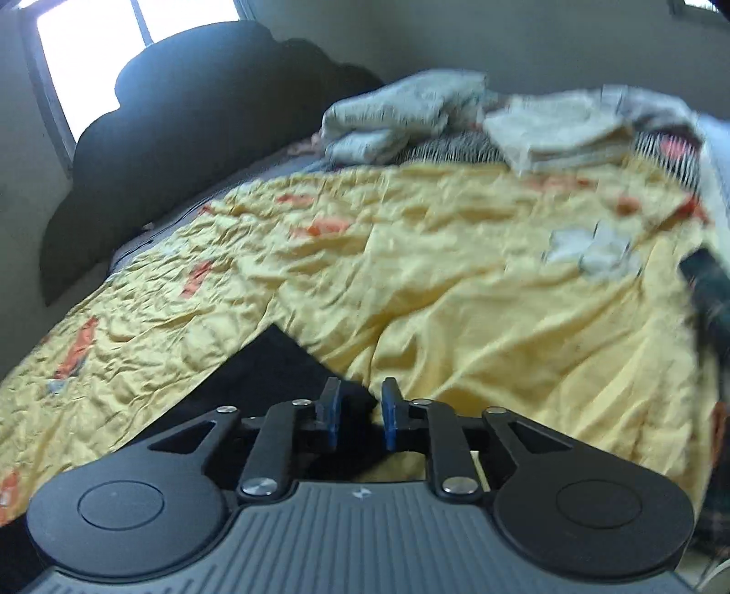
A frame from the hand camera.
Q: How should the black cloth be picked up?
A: Pinch a raised fold gently and lift it slowly.
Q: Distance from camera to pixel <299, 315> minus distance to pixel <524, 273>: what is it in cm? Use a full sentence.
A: The depth gap between pixel <524, 273> and the farther pixel <299, 315> is 4.1 centimeters.
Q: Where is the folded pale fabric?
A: It is on the far side of the bed, on top of the yellow cover.
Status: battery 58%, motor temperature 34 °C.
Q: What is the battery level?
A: The battery level is 58%.
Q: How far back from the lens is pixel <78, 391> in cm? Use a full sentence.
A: From the viewpoint of this photo, pixel <78, 391> is 29.8 centimeters away.
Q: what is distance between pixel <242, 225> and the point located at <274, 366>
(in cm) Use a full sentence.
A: distance from pixel <242, 225> to the point located at <274, 366> is roughly 34.3 centimeters
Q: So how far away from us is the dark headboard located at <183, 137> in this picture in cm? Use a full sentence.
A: Along the camera's viewing axis, the dark headboard located at <183, 137> is 119.0 centimeters out.
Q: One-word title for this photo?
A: Bedroom
